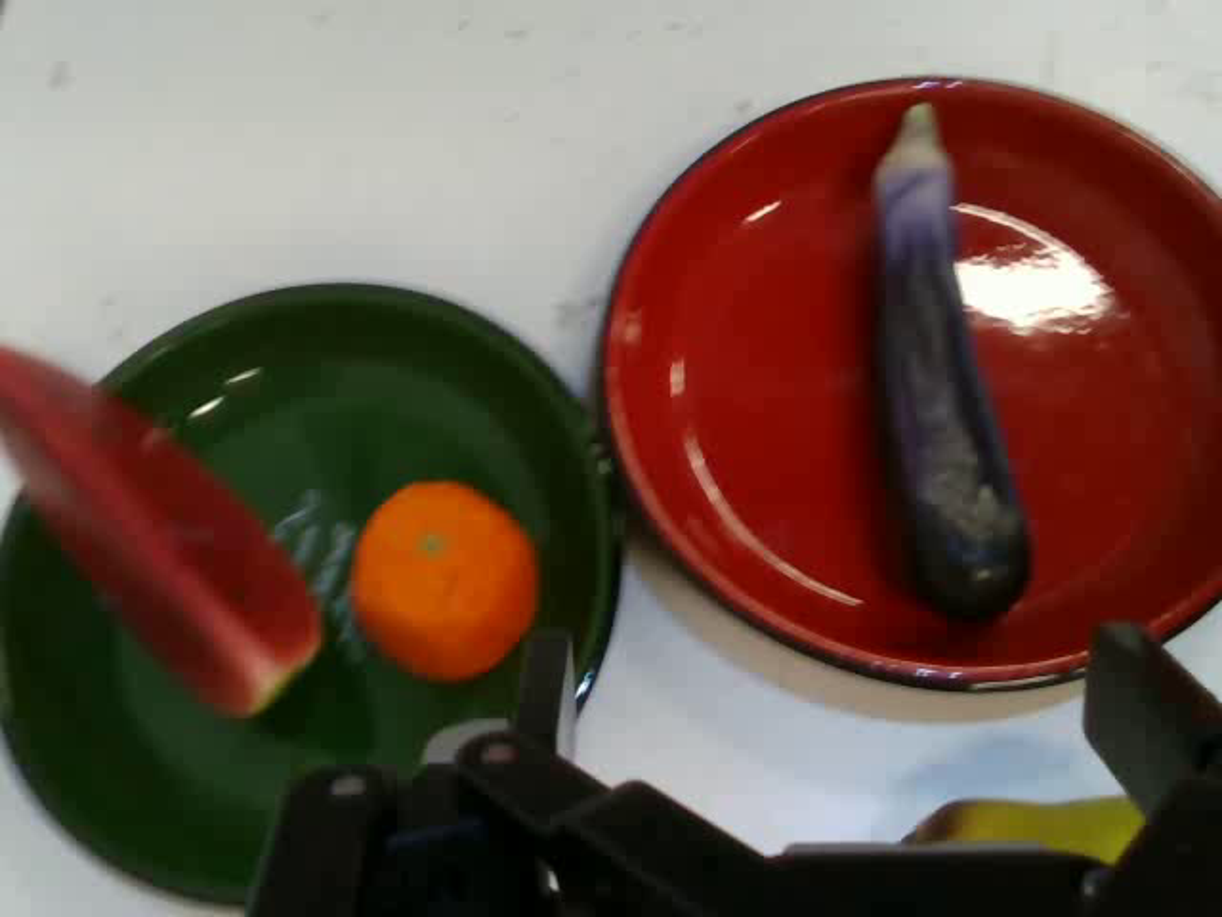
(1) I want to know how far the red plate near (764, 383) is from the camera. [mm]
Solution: About 446 millimeters from the camera.
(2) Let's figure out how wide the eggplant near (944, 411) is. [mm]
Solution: My estimate is 36 millimeters.
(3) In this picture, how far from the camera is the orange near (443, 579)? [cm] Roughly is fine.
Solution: 38 centimeters or so.
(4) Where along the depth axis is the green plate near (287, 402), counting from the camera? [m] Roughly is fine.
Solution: Its depth is about 0.46 meters.
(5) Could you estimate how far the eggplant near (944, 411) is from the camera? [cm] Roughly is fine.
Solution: The camera is 40 centimeters from the eggplant near (944, 411).
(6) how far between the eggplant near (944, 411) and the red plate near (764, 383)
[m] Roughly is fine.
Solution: That's roughly 0.08 meters.
